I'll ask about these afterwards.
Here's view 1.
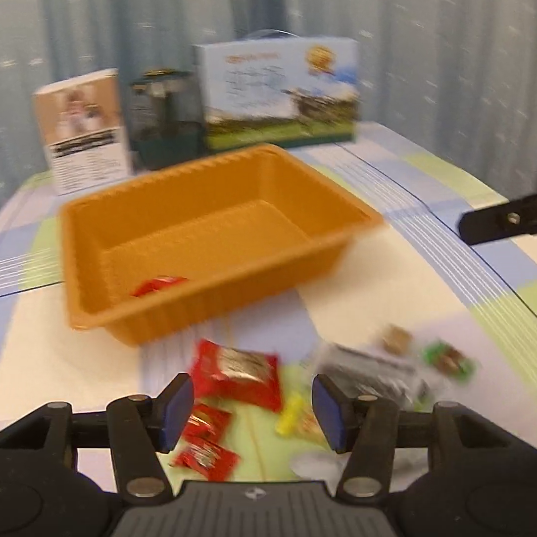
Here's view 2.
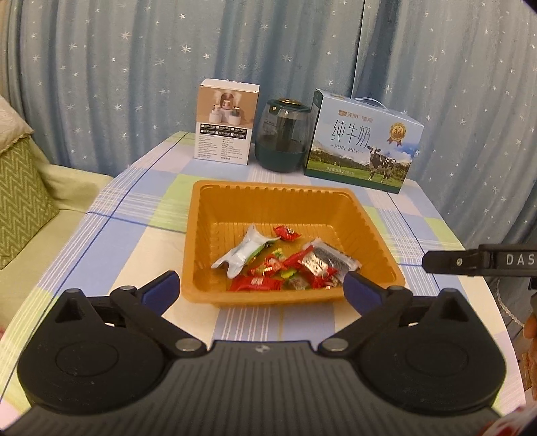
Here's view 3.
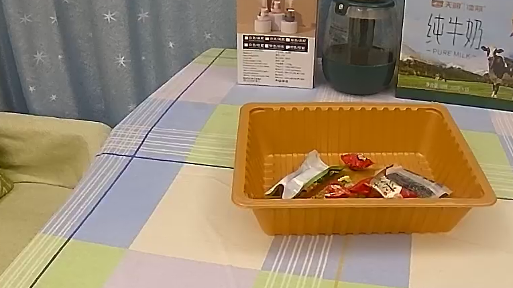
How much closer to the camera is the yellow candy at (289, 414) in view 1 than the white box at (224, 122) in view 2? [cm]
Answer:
30.9
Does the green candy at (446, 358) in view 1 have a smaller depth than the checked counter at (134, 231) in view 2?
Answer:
Yes
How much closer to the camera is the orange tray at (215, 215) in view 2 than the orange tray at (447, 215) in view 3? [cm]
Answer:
11.5
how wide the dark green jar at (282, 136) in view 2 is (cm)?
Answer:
11.6
